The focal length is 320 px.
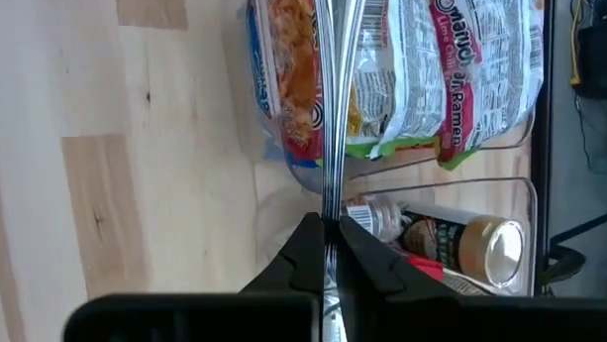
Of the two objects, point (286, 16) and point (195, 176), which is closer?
point (286, 16)

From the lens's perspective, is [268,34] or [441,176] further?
[441,176]

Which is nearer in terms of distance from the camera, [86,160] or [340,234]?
[340,234]

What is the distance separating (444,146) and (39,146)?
0.896ft

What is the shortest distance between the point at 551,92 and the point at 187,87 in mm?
511

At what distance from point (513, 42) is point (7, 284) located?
0.372m

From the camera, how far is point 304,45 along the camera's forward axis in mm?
176

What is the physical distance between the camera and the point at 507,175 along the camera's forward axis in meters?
0.467

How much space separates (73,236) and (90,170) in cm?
4.6

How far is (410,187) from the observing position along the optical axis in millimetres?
370

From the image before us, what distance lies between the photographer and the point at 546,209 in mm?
502

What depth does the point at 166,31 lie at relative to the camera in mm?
235

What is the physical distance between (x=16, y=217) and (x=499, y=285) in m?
0.354

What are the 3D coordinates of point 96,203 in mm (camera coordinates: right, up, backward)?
(-144, -23, -220)

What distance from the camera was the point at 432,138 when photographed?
22.6 centimetres

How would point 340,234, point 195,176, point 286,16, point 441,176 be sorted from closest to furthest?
point 340,234
point 286,16
point 195,176
point 441,176

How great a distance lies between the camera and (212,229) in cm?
26.1

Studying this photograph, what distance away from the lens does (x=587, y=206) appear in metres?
2.670

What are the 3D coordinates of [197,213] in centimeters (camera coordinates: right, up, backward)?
(-8.4, -3.4, -25.5)

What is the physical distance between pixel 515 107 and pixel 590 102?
3.173 meters

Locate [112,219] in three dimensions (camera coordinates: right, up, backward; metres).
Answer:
(-0.136, -0.035, -0.226)

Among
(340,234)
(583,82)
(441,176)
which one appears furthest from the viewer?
(583,82)

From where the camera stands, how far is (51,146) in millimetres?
206
